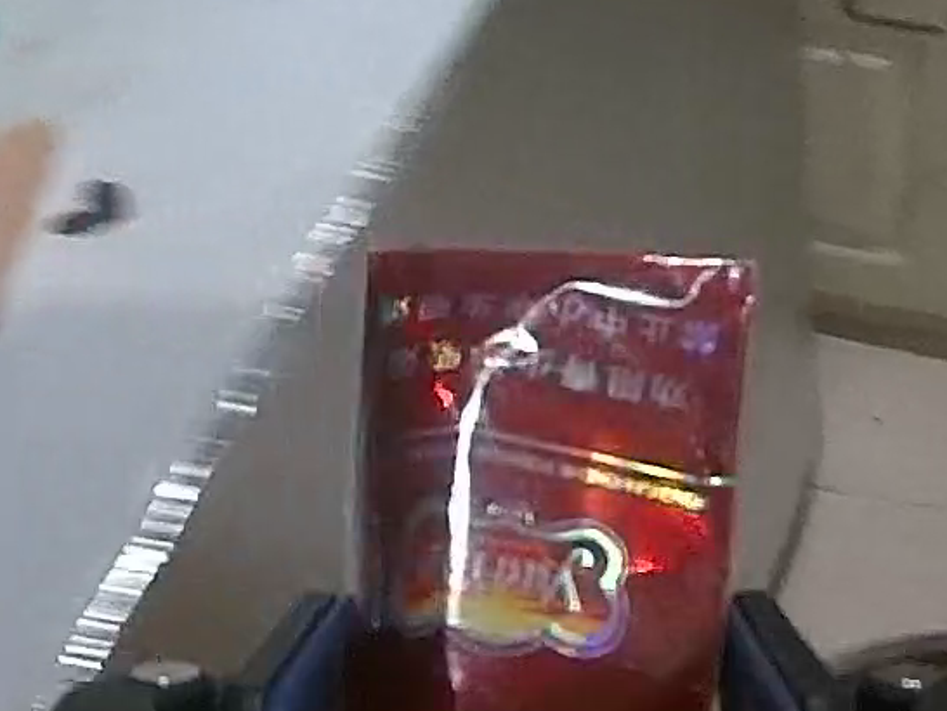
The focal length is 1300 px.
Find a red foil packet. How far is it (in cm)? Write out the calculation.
Pixel: (562, 489)
Edges: (362, 560), (730, 587)
Size in pixels = √((730 − 362)² + (587 − 560)²) = 369 px
Physical size ≈ 3.8 cm
Depth = focal length × physical size / size in pixels = 1300 × 3.8 / 369 = 13.4 cm
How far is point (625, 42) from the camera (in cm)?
60.4
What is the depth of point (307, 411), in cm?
37.5
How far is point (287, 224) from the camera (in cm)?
39.0
